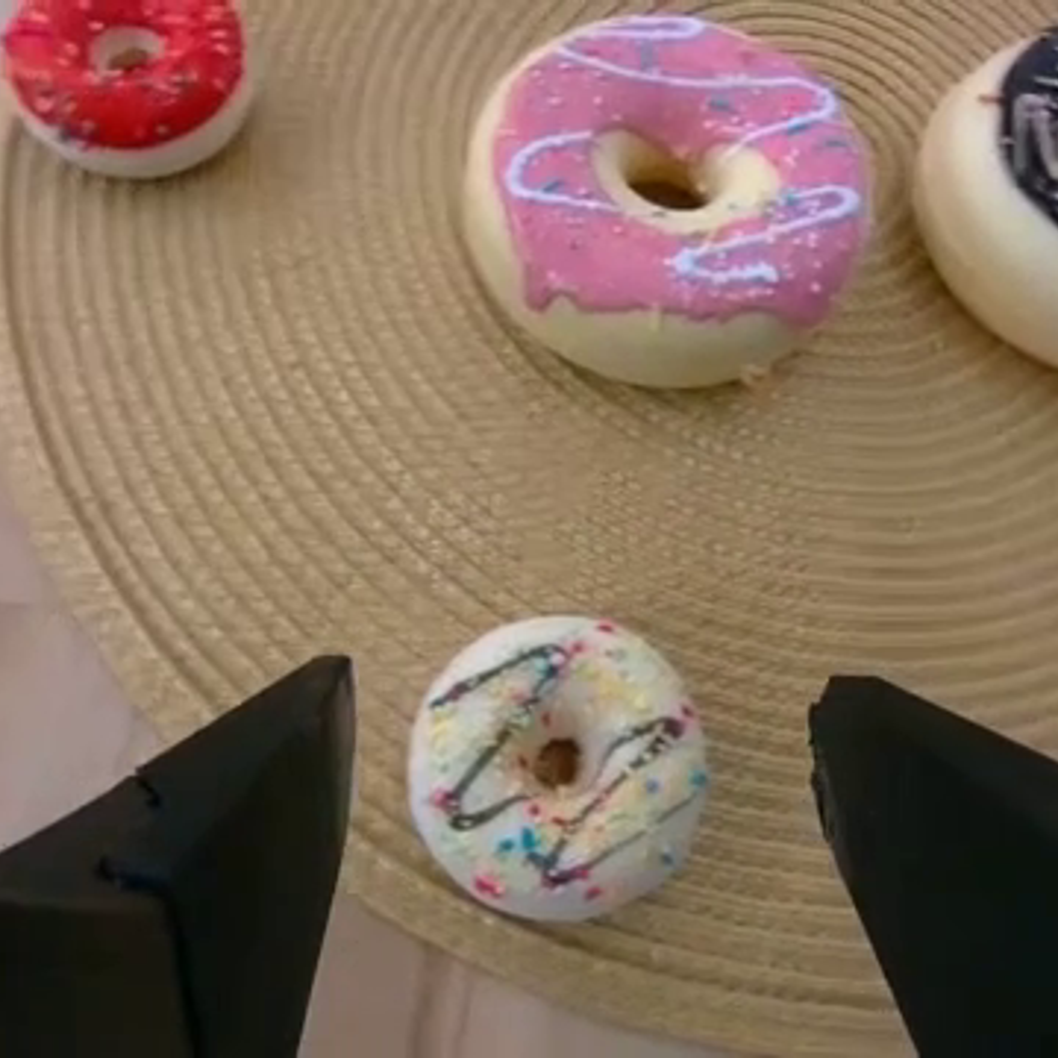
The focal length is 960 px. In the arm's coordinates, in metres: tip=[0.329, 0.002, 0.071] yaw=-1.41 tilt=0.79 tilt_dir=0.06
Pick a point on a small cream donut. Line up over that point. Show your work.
Small cream donut: at (553, 768)
Where the gripper would land: (545, 780)
Gap right in the picture ≈ 0.002 m
Gap up in the picture ≈ 0.003 m
Picture right, in the arm's axes = (cos(yaw), sin(yaw)) = (cos(-1.41), sin(-1.41)) = (0.160, -0.987)
Picture up, in the arm's axes = (-sin(yaw), cos(yaw)) = (0.987, 0.160)
Move = gap right × picture right + gap up × picture up = 0.002 × (0.160, -0.987) + 0.003 × (0.987, 0.160) = (0.003, -0.001) m
Target = tip + move = (0.329, 0.002) + (0.003, -0.001) = (0.332, 0.001) m
Distance to move = √(0.003² + (-0.001)²) = 0.003 m
Lined up before the move (within 0.02 m)? 0.003 < 0.02, so yes
